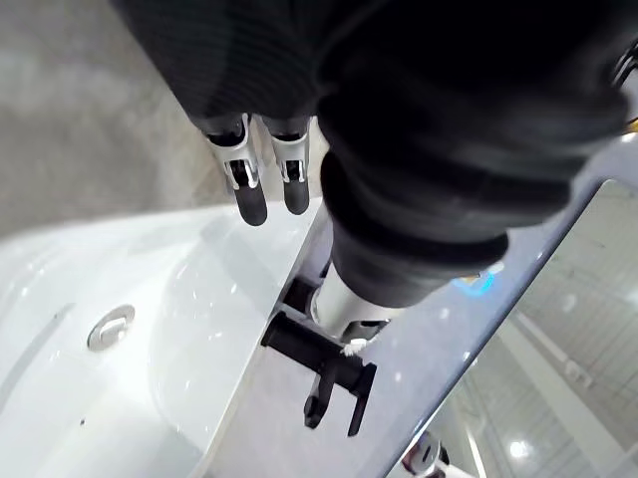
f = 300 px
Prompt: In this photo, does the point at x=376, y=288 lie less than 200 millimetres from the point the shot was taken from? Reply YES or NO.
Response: YES

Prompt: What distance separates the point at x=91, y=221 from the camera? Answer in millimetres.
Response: 207 millimetres, roughly.

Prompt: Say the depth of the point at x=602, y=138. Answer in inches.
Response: 2 inches from the camera.

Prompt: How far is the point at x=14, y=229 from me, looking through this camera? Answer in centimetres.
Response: I'd say 17 centimetres.

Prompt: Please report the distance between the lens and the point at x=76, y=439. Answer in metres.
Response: It's about 0.31 metres away.

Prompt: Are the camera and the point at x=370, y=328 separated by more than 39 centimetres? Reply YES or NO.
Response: NO

